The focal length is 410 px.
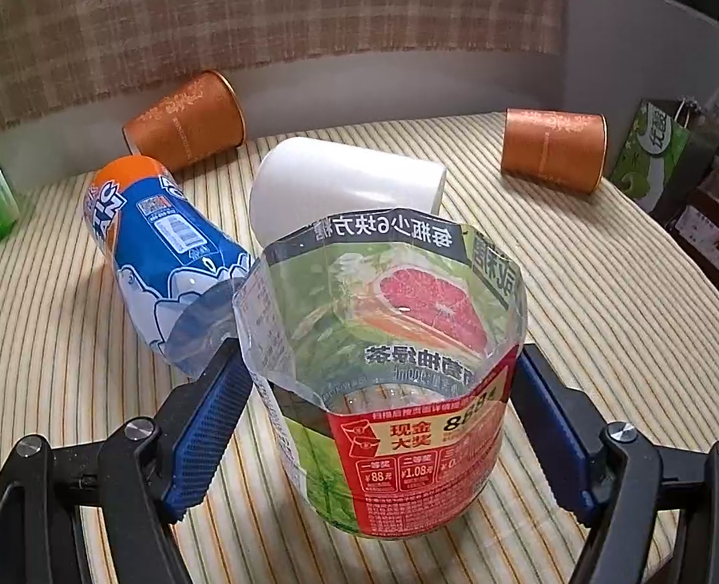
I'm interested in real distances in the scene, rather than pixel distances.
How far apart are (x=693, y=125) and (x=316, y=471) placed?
36.07 inches

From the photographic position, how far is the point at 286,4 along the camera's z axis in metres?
0.278

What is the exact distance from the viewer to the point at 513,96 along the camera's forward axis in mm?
447

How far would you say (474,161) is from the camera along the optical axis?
344 mm

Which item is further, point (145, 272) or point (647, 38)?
point (647, 38)

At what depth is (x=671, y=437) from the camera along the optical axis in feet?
0.586

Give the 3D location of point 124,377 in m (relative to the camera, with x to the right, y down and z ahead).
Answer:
(-0.125, 0.049, 0.192)

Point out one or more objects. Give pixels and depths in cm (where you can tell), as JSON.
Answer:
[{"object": "blue cut bottle", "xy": [161, 246], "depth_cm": 16.5}, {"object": "striped cloth", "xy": [7, 386]}, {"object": "white cup", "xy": [342, 192], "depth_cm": 19.8}]

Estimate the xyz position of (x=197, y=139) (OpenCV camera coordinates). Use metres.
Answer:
(-0.125, -0.112, 0.280)

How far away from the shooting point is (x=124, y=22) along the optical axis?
0.234 m

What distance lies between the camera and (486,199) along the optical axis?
1.009ft

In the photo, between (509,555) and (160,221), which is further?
(160,221)

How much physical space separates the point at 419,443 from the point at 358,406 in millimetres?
17

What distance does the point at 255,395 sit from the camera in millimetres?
194

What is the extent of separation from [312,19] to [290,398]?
0.332 m

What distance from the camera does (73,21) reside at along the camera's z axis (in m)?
0.213

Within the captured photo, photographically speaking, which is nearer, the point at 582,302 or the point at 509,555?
the point at 509,555

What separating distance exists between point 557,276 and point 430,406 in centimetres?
21.4
